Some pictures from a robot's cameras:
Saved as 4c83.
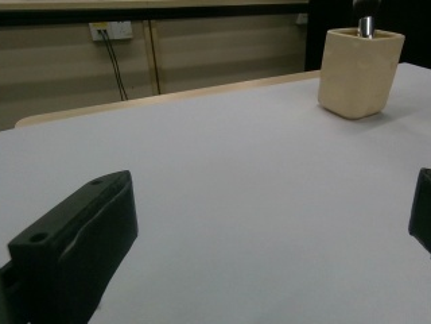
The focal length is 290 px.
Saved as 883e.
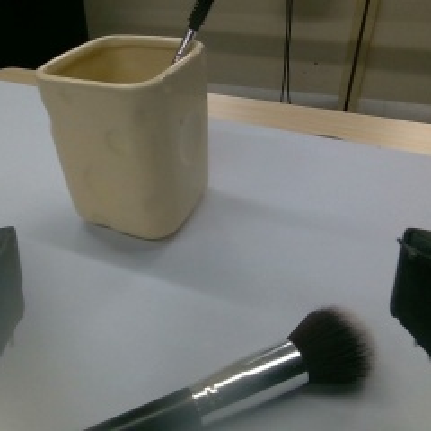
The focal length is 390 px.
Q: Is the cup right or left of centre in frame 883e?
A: left
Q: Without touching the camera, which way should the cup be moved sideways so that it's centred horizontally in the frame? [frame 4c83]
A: left
